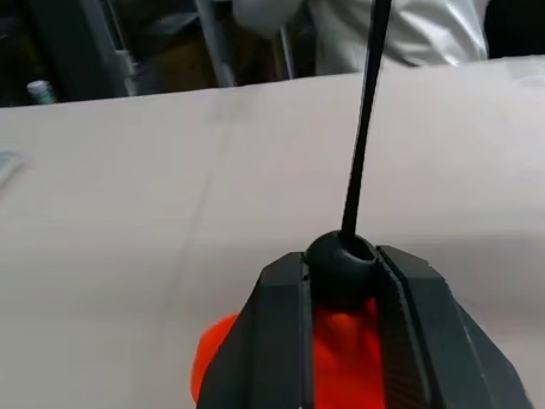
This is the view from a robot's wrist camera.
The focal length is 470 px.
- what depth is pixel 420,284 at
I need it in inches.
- 3.0 inches
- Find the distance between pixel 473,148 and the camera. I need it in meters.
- 0.404 meters
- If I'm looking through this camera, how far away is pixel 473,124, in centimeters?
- 43.9 centimeters
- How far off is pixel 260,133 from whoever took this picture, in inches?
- 19.5 inches
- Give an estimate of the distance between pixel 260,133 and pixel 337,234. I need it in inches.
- 15.8 inches
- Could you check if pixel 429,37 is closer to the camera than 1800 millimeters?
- Yes
